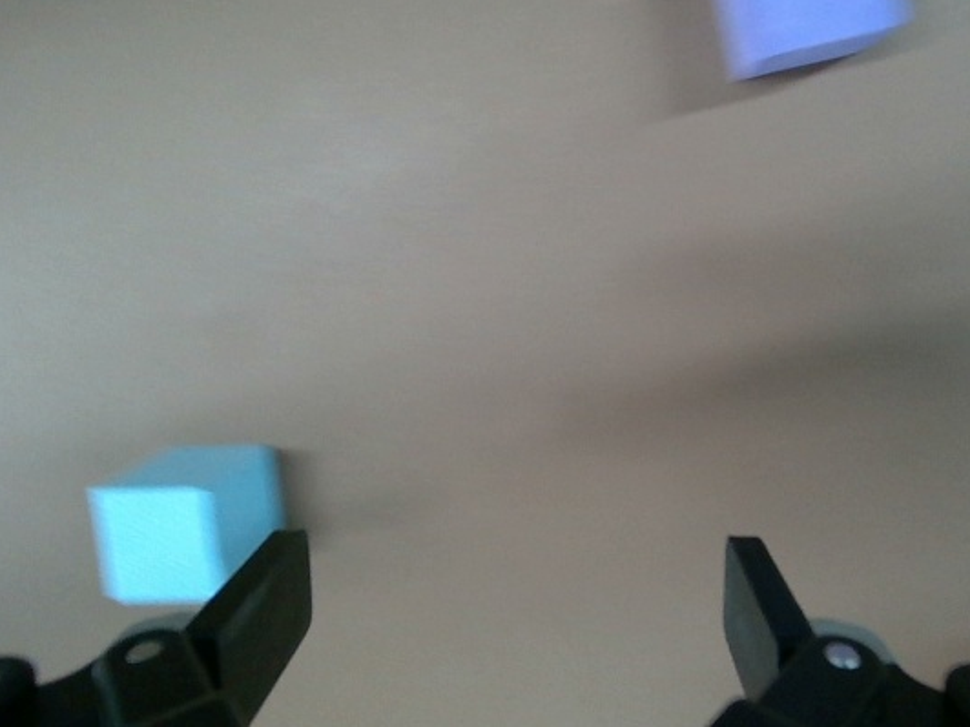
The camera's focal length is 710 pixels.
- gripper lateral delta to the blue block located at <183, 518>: 181mm to the left.
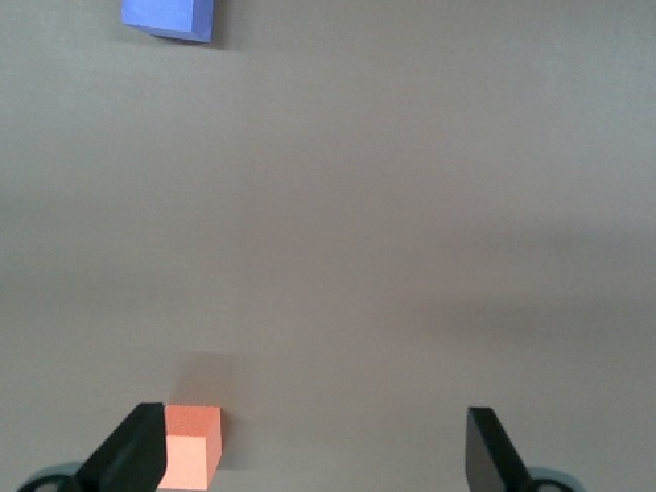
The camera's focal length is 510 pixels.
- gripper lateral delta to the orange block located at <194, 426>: 156mm to the left.
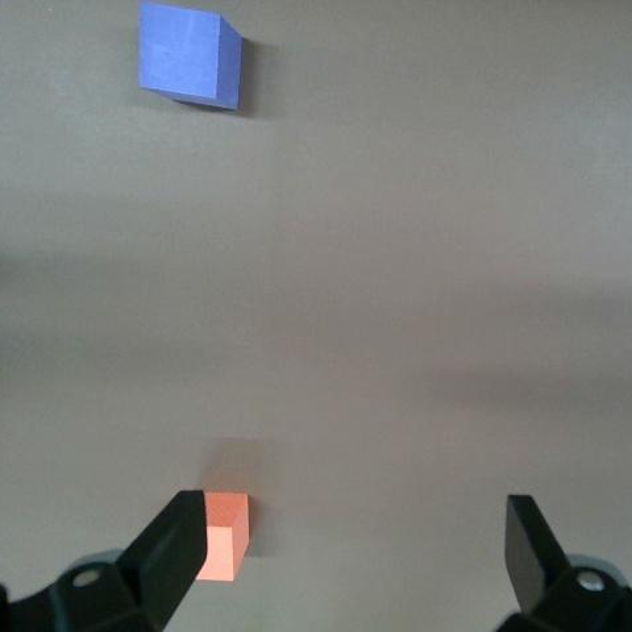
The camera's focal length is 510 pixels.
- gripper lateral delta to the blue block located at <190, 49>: 143mm to the left.
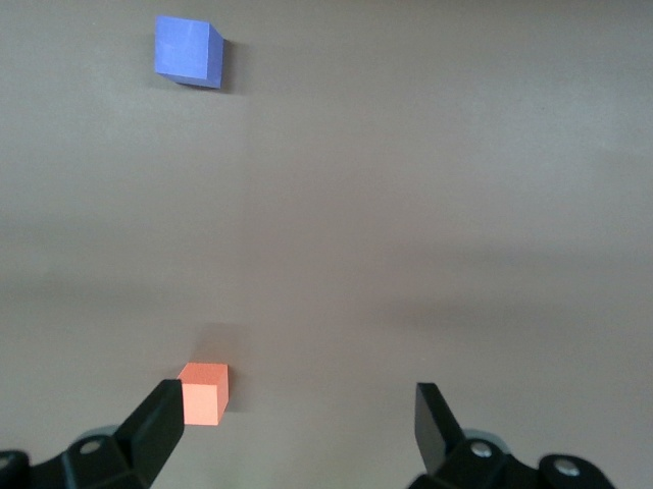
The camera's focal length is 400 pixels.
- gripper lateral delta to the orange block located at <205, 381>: 158mm to the left.
